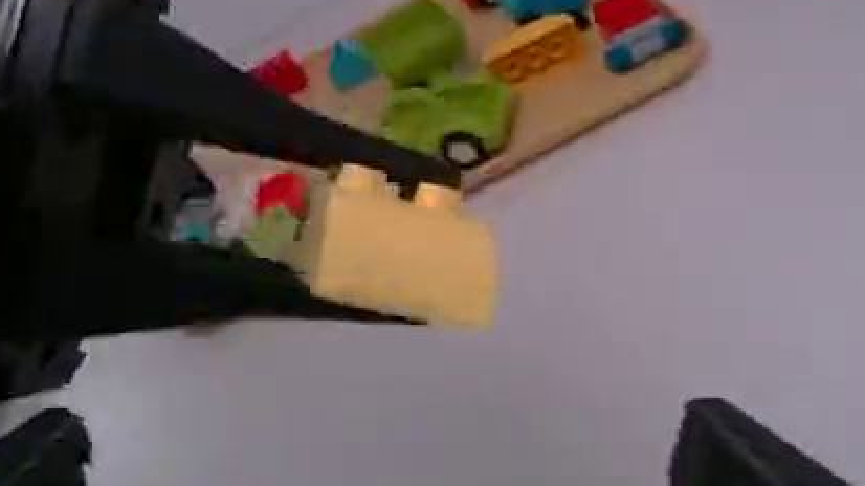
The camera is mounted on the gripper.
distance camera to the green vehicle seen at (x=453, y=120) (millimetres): 506
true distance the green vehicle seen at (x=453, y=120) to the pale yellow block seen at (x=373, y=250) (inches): 14
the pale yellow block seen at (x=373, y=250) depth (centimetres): 15
